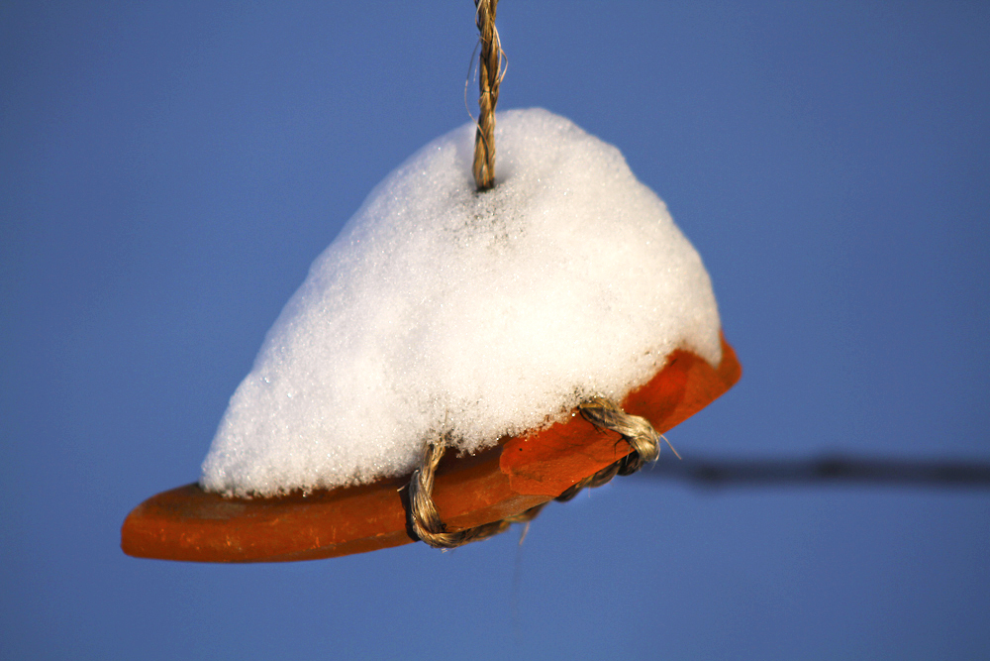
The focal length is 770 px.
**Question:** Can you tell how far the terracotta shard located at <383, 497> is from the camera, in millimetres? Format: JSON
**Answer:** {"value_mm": 126}

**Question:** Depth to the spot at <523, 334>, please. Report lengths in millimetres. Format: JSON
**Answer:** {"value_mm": 132}

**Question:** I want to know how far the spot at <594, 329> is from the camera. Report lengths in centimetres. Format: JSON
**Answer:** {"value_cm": 13.3}

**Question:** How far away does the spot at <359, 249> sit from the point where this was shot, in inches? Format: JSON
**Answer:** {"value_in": 5.9}

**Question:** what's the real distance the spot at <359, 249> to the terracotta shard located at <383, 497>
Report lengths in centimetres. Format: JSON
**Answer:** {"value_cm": 5.0}

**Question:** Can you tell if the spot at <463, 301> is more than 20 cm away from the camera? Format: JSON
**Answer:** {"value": false}

